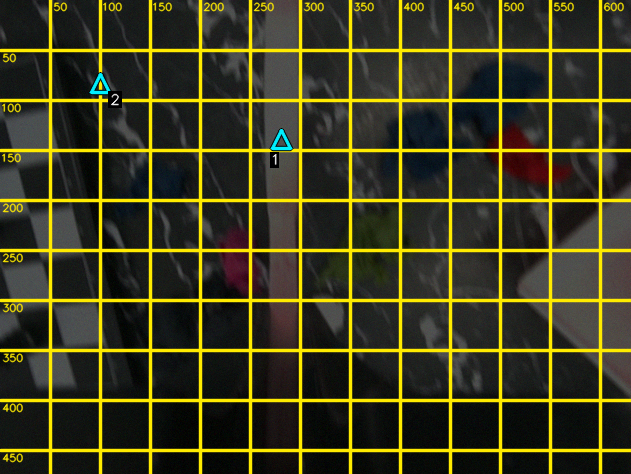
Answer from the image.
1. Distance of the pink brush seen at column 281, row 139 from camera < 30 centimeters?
yes
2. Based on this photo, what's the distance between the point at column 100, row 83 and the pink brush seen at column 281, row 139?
26.6 centimeters
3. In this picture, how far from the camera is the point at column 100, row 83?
33.8 centimeters
